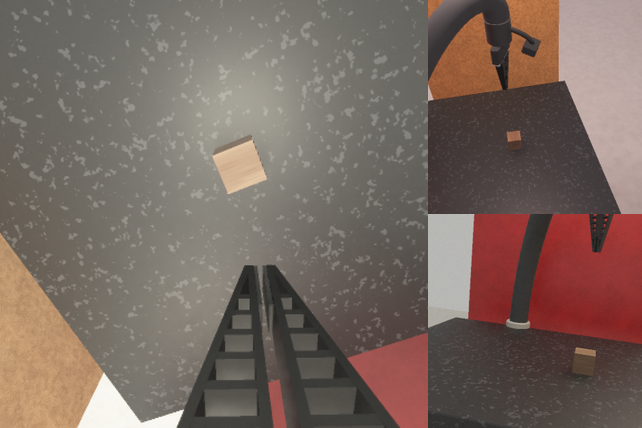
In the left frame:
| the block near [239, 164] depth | 372 mm |
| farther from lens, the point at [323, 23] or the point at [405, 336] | the point at [405, 336] |
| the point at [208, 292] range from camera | 490 mm |
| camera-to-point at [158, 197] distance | 444 mm |
